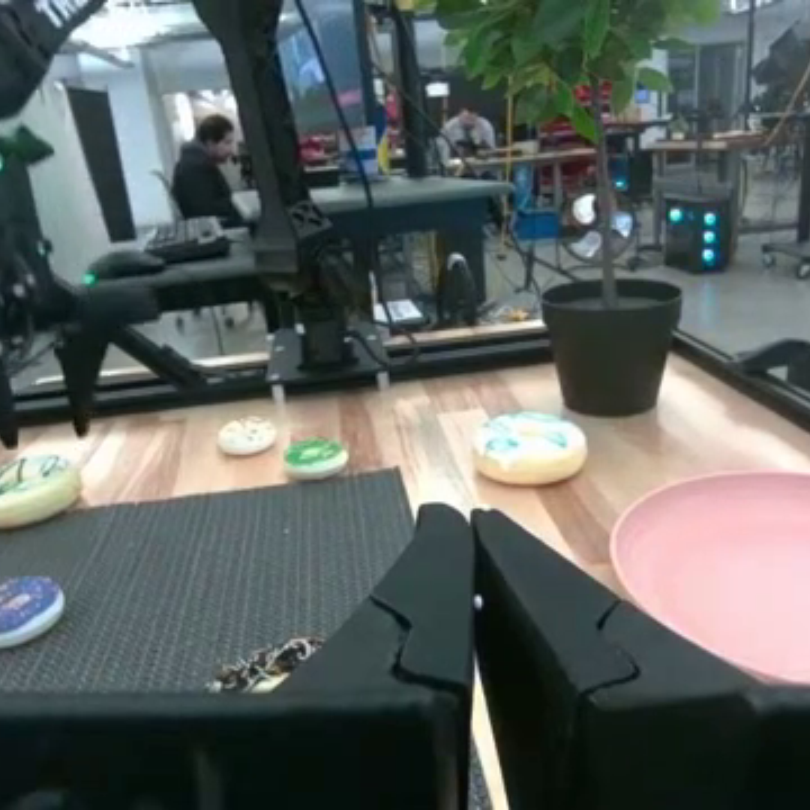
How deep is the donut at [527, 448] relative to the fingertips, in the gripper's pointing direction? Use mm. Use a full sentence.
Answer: The approach depth from the fingertips to the donut at [527, 448] is about 372mm.
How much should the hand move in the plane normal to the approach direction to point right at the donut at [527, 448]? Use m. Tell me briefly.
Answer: You'd move 0.077m to the right and 0.148m down.
